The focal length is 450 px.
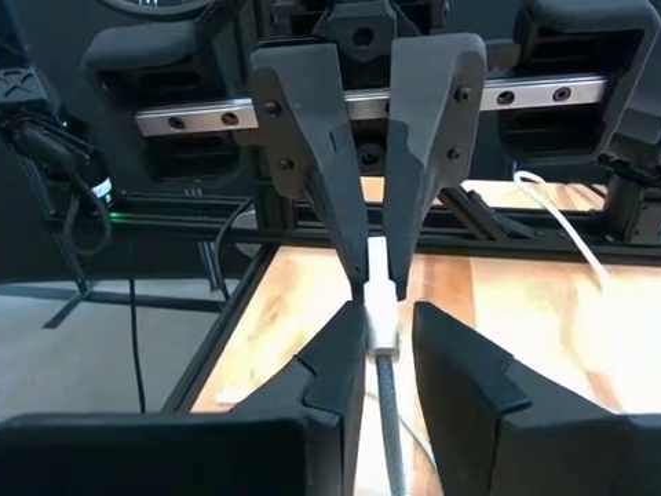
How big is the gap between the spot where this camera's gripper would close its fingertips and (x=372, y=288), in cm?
1.1

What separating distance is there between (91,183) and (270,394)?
0.54 metres

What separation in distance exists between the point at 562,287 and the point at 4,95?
0.57 m

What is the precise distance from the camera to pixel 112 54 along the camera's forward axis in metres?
0.15

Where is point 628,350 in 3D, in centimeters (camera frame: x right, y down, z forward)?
(22.9, 7.9, 32.8)

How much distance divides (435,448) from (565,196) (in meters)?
0.53

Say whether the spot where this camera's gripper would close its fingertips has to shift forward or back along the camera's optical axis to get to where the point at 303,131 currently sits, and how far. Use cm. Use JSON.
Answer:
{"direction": "forward", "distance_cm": 2.7}

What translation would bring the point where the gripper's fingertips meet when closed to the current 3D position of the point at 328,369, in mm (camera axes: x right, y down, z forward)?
(-17, 2, -38)

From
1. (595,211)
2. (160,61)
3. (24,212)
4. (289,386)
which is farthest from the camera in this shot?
(24,212)

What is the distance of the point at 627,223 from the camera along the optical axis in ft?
1.35

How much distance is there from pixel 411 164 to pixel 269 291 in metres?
0.31

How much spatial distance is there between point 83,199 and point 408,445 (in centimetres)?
44.6

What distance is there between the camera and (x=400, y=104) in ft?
0.45

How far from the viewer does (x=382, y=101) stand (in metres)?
0.16

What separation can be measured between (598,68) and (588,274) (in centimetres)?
30.5

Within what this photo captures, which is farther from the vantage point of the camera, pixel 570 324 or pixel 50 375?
pixel 50 375

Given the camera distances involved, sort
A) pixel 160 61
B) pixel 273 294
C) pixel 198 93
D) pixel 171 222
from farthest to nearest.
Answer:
pixel 171 222 > pixel 273 294 > pixel 198 93 > pixel 160 61

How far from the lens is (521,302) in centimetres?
38.5

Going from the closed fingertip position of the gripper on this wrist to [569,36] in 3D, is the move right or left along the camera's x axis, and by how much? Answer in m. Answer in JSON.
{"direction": "right", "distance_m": 0.067}

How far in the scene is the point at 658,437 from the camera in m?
0.03

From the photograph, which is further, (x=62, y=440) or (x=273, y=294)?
(x=273, y=294)

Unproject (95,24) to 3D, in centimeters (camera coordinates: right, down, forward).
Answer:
(-61.0, -58.4, 118.8)

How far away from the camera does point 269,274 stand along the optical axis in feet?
1.46

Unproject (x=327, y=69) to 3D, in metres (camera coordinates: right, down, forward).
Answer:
(-0.001, -0.055, 0.138)

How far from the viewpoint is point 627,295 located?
0.38m

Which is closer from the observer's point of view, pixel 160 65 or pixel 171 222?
pixel 160 65

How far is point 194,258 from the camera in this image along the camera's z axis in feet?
6.01
